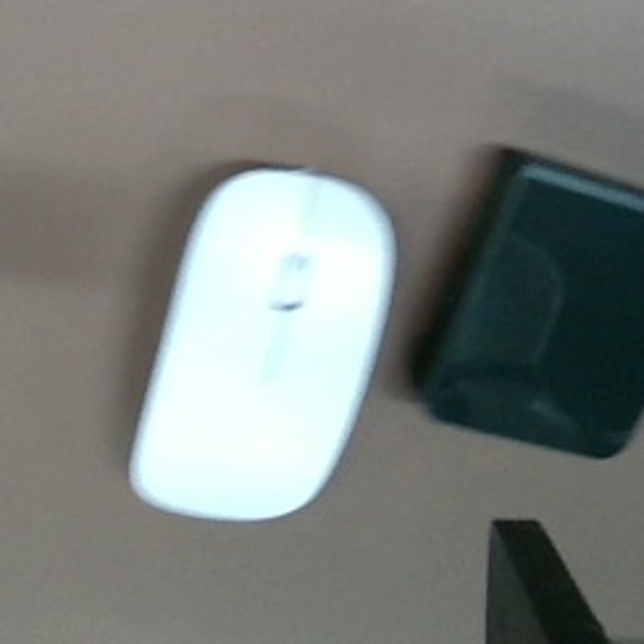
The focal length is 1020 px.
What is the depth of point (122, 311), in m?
0.288
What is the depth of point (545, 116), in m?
0.284
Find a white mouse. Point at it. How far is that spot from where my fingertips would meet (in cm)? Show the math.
Where the fingertips would meet: pixel (188, 578), depth ≈ 16.4 cm
White mouse: pixel (266, 345), depth ≈ 27.0 cm
Forward = object depth - fingertip depth = 27.0 - 16.4 = 10.6 cm
Right of the fingertips ≈ 1.4 cm
Down from the fingertips ≈ -2.2 cm
Total distance = √(forward² + right² + down²) = √(10.6² + 1.4² + (-2.2)²) = 10.9 cm
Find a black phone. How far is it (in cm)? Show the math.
Location: (574, 306)
Opposite edges: (508, 436), (622, 185)
Size in pixels = √((622 - 508)² + (436 - 185)²) = 276 px
True size ≈ 8.1 cm
Distance = focal length · true size / size in pixels = 1020 · 8.1 / 276 = 29.9 cm
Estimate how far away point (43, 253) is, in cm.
27.9
